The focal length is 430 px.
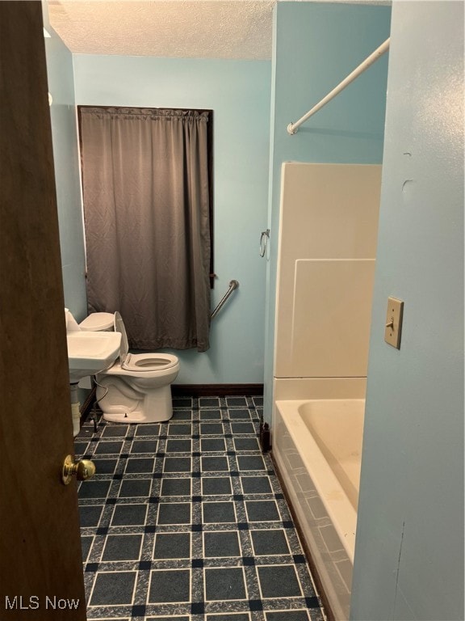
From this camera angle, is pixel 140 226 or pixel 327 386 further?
pixel 140 226

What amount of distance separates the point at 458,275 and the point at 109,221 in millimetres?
2863

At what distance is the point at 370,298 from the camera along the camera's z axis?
2.54 metres

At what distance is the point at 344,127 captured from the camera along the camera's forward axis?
2426 mm

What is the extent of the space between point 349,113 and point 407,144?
5.60ft

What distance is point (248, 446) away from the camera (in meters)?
2.81

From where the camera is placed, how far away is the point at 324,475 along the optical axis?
1808 mm

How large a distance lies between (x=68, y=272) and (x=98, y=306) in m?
0.50

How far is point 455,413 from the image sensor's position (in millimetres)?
746

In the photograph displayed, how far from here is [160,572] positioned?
5.84ft

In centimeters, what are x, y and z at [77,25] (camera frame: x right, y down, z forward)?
(-93, -172, 257)

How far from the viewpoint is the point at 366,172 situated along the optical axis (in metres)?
2.40

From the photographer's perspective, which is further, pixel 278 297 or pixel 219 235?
pixel 219 235

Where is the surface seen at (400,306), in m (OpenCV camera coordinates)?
(0.38, -0.01, 0.95)

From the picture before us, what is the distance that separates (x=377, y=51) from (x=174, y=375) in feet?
7.79

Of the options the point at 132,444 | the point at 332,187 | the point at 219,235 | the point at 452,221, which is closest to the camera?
the point at 452,221

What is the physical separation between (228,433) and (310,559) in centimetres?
123

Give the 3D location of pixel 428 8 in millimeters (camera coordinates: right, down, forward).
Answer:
(384, -592, 835)

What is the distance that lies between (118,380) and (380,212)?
98.3 inches

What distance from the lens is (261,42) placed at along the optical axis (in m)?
2.79

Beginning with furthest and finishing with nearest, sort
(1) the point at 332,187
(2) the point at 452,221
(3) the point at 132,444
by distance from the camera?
(3) the point at 132,444 → (1) the point at 332,187 → (2) the point at 452,221

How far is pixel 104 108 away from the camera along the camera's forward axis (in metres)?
3.07

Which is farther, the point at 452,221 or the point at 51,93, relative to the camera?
the point at 51,93
